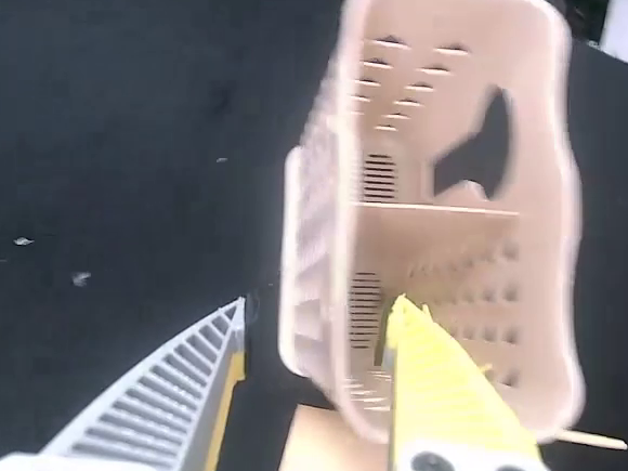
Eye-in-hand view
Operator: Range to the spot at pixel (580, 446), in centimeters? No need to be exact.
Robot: Approx. 32 cm
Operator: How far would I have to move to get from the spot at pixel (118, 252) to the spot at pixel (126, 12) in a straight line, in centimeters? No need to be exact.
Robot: Approx. 15 cm
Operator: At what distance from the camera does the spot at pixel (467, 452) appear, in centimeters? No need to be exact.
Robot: Approx. 8 cm
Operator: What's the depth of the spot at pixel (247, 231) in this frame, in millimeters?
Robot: Approx. 297 mm
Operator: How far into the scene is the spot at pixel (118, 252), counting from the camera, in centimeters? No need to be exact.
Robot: Approx. 28 cm
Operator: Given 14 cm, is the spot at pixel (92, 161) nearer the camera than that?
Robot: Nope
